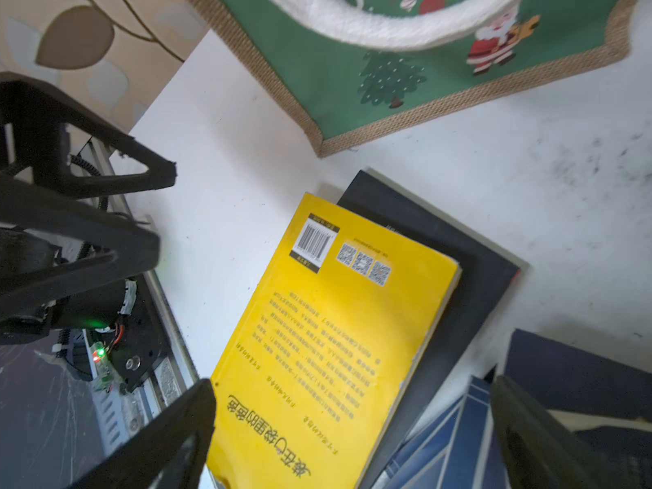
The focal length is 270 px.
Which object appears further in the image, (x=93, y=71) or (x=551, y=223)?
(x=93, y=71)

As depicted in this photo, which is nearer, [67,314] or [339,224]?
[339,224]

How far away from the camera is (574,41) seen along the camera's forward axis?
0.187 meters

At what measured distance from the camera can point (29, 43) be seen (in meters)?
0.408

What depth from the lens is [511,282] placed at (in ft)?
0.606

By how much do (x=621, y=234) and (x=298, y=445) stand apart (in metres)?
0.254

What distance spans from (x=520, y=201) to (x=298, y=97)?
19.3 cm

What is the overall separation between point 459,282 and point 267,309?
0.151 meters

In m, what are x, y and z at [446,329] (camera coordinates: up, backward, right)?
(-0.055, -0.186, 0.084)

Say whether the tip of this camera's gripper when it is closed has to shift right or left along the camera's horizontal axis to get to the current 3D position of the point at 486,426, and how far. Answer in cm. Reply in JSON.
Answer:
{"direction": "right", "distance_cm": 7.1}

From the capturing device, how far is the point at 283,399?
207 mm

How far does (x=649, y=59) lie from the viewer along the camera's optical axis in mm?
179

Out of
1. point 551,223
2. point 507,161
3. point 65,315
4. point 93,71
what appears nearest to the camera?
point 551,223

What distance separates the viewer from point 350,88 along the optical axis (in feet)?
0.753

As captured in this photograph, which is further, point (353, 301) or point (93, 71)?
point (93, 71)

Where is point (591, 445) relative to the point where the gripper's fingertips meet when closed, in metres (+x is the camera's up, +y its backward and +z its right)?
(-0.025, -0.005, 0.096)

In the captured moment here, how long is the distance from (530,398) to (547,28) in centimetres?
23.7

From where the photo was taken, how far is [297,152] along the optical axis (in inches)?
11.78

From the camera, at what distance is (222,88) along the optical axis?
38.6cm

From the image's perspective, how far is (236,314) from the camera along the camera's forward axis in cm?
28.3

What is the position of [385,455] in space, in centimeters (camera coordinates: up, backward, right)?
(-13.1, -18.1, 4.0)

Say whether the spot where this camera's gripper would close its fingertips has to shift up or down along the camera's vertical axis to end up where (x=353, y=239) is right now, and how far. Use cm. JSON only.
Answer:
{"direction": "up", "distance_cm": 5.3}

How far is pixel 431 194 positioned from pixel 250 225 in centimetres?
18.9

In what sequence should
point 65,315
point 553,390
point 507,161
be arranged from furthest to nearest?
point 65,315 → point 507,161 → point 553,390

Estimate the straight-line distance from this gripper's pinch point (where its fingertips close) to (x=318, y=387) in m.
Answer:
0.111

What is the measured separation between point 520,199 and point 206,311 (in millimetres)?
308

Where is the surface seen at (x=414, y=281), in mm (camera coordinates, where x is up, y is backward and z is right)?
(-23, -181, 60)
